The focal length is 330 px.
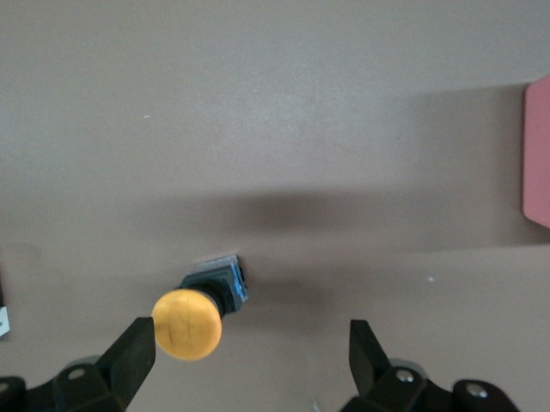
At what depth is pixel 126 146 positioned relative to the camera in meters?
0.239

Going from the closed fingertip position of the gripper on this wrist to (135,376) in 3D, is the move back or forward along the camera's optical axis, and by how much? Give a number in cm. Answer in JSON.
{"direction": "back", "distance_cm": 3.4}

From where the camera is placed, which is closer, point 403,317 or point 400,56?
point 400,56

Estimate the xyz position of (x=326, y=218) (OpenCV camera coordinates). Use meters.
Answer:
(0.035, 0.008, 0.240)

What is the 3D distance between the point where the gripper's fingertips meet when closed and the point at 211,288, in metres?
0.046

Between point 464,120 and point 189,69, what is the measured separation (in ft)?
0.633

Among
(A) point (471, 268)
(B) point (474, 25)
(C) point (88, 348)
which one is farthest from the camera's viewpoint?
(C) point (88, 348)

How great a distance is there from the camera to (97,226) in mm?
248

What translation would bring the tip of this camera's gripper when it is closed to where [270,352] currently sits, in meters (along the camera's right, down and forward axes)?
(0.005, 0.052, 0.092)

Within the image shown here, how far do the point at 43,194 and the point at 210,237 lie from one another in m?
0.130

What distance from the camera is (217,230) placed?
0.802 ft

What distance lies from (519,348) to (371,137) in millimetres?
194

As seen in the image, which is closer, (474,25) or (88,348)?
(474,25)

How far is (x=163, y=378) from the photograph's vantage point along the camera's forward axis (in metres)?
0.262

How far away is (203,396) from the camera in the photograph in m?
0.263

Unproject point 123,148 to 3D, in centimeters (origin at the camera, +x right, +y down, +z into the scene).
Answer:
(-11.1, -4.2, 23.9)

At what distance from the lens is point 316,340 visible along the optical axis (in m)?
0.253

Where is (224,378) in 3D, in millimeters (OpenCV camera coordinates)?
(-41, 135, 260)

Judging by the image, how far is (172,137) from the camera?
0.237m

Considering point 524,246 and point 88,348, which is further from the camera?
point 88,348

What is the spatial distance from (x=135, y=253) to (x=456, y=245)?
23.7cm

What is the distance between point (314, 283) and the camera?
247 mm

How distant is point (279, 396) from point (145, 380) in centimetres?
10.8

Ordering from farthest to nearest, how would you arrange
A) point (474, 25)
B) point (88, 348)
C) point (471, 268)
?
point (88, 348) → point (471, 268) → point (474, 25)

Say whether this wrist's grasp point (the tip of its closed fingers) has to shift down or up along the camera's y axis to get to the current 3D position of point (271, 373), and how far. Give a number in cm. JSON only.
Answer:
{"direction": "down", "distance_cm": 7.0}

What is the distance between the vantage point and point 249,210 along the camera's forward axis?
24.1cm

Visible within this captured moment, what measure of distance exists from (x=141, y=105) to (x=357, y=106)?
151mm
